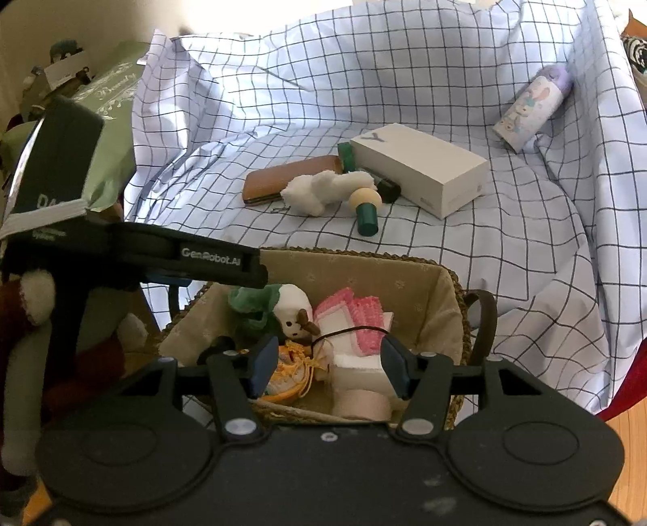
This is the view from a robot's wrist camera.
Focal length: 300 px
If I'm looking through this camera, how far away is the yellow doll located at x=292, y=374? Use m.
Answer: 0.256
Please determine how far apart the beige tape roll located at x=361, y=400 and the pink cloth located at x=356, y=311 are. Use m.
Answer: 0.089
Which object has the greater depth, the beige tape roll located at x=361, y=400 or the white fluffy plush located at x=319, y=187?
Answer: white fluffy plush
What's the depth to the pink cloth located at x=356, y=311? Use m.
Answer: 0.278
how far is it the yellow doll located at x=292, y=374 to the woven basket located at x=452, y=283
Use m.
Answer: 0.164
